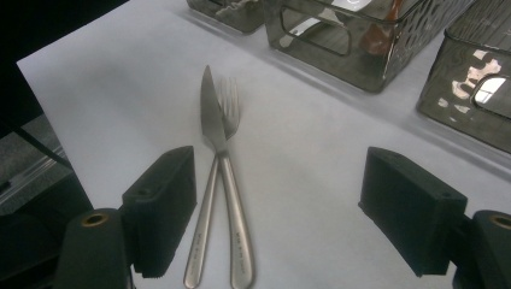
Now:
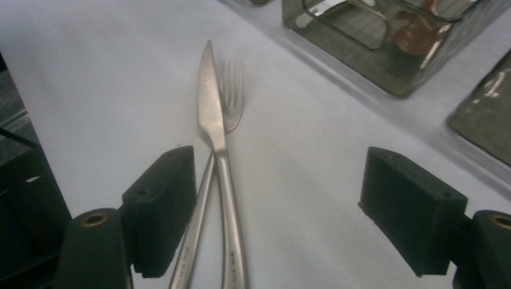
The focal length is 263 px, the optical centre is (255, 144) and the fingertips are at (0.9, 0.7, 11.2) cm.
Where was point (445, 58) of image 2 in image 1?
[406, 55]
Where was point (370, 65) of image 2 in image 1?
[345, 69]
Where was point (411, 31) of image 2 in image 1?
[371, 36]
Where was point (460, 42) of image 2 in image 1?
[417, 41]
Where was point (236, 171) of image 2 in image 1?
[237, 169]
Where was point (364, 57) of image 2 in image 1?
[339, 63]
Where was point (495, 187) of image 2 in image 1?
[464, 156]
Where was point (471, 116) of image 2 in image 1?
[436, 100]
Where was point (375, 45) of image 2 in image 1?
[345, 51]
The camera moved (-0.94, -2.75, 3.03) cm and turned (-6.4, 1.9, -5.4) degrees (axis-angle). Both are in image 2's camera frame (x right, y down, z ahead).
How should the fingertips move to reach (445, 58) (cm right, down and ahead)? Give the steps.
Match in image 1: (406, 55)
Lens distortion: small
With the camera's turn undone = (406, 55) rotated by (6.4, -1.9, 5.4) degrees = (410, 38)
Parallax in x = 410 - 445 = -35 px
Pixels from centre = 410 - 255 = 155 px
Depth = (focal length * move right - pixels from centre * move ahead) / parallax = (263 * (-0.94) - 155 * 3.03) / (-35) = (-247.22 - 469.65) / (-35) = -716.87 / (-35) = 20.5 cm
Right of the camera ≈ 15.0 cm
Down from the camera ≈ -6.8 cm
From the fingertips = (right, down, depth) - fingertips = (15.0, -6.8, 20.5) - (0.9, 0.7, 11.2) = (14.1, -7.5, 9.3) cm
Between the fingers? no
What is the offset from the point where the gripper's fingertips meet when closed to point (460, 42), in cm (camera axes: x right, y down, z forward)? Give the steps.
Match in image 1: (417, 41)
Lens distortion: small
With the camera's turn undone = (417, 41) rotated by (6.4, -1.9, 5.4) degrees = (423, 24)
Parallax in x = 423 - 460 = -37 px
Pixels from centre = 423 - 255 = 168 px
Depth = (focal length * move right - pixels from centre * move ahead) / parallax = (263 * (-0.94) - 168 * 3.03) / (-37) = (-247.22 - 509.04) / (-37) = -756.26 / (-37) = 20.4 cm
Right of the camera ≈ 16.1 cm
Down from the camera ≈ -8.0 cm
From the fingertips = (right, down, depth) - fingertips = (16.1, -8.0, 20.4) - (0.9, 0.7, 11.2) = (15.2, -8.7, 9.2) cm
Between the fingers? no
